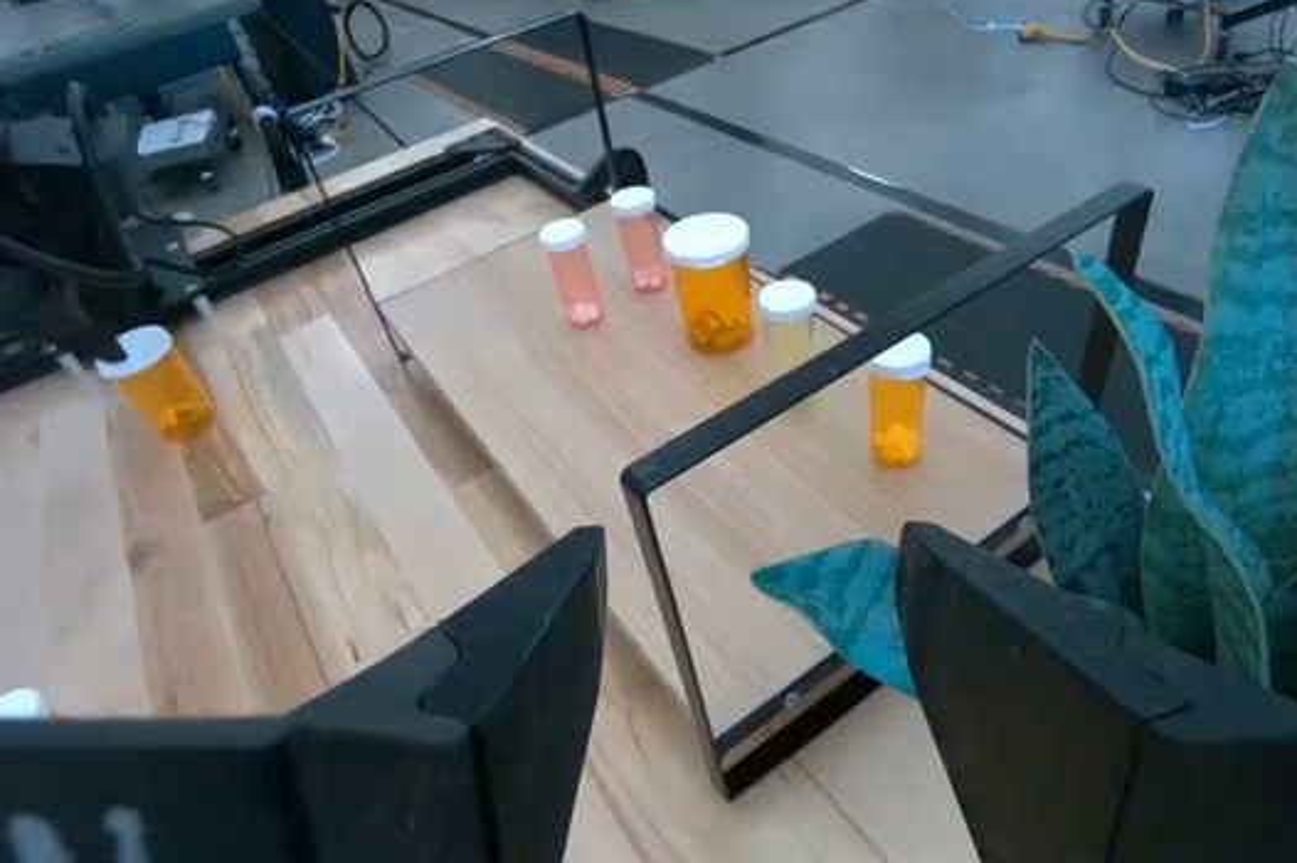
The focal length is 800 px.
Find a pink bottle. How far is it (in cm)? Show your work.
Pixel: (563, 235)
Opposite edges: (557, 220), (594, 325)
Apparent size = sqrt((594 - 557)**2 + (325 - 220)**2) = 111 px
Real size ~ 6.7 cm
Distance from the camera = focal length * real size / apparent size = 800 * 6.7 / 111 = 48.3 cm
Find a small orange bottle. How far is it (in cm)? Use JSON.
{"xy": [898, 385], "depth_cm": 34.3}
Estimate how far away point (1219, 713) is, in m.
0.058
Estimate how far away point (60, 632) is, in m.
0.432
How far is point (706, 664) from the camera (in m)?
0.307
